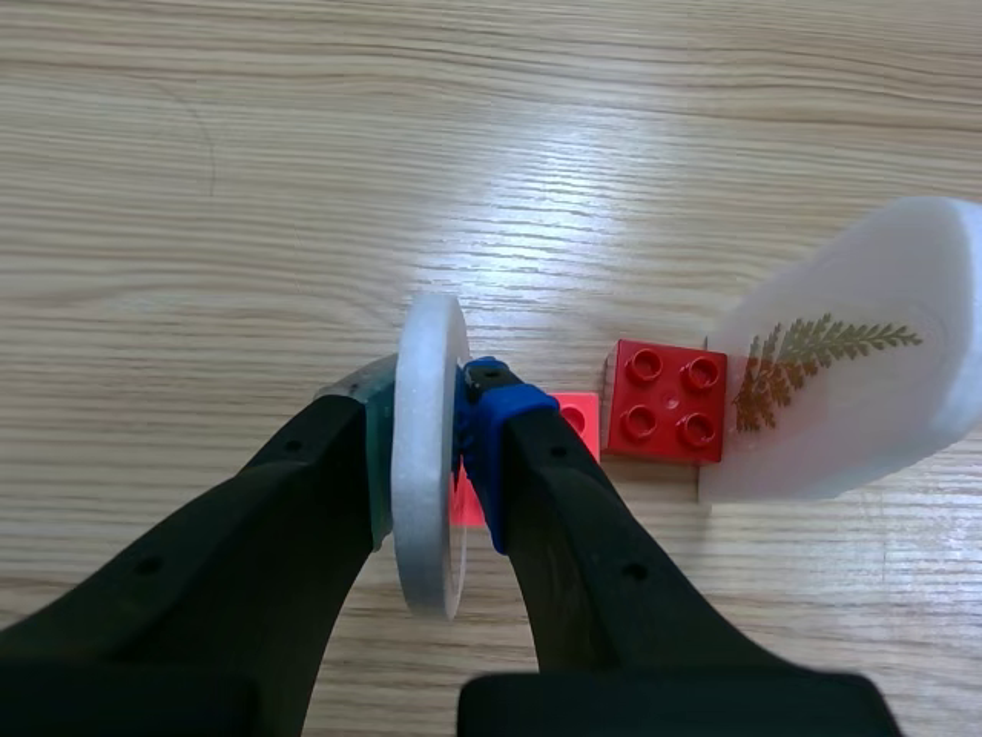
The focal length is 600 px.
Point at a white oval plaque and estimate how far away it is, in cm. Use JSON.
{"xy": [890, 306], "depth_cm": 10.6}
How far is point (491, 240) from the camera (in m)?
0.206
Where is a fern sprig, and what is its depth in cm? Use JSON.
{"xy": [804, 358], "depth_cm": 13.0}
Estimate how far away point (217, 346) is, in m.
0.189
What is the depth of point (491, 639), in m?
0.175
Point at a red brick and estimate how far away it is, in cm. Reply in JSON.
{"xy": [666, 403], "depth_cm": 17.3}
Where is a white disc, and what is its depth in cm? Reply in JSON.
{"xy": [425, 346], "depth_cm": 10.0}
